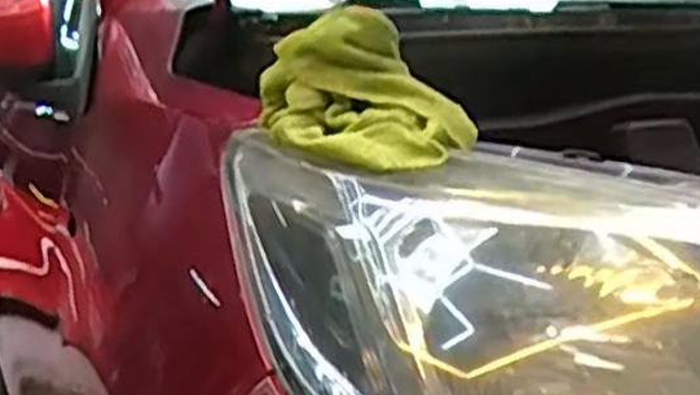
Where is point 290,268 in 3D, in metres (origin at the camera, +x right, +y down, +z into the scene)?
(-0.033, 0.039, 0.523)

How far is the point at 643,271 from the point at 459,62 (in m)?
0.422

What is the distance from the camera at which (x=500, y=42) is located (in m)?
0.981

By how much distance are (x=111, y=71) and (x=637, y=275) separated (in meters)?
0.813

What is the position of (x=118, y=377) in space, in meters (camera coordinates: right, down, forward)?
(-0.352, 0.273, 1.443)

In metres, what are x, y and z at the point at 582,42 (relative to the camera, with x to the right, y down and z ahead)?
(0.244, -0.163, 1.016)

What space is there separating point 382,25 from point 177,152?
2.027 ft

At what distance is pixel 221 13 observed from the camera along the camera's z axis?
1.010 meters

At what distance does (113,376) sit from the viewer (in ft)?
4.783

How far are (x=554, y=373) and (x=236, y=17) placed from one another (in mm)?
582

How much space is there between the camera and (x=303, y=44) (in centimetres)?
55.6

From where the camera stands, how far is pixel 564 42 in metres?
1.012

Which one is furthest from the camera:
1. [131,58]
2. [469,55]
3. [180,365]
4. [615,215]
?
[180,365]

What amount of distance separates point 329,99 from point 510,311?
6.57 inches

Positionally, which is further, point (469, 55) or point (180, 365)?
point (180, 365)

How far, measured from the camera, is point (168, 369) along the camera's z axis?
4.732 feet

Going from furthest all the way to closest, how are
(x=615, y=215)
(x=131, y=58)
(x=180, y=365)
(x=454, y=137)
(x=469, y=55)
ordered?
(x=180, y=365)
(x=131, y=58)
(x=469, y=55)
(x=454, y=137)
(x=615, y=215)

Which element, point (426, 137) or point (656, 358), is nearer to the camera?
point (426, 137)

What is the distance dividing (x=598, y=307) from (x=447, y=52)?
0.421m

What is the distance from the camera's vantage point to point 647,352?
0.584 meters

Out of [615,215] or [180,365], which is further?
[180,365]

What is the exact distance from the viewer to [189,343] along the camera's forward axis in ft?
4.622

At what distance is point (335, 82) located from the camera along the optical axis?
0.553 meters
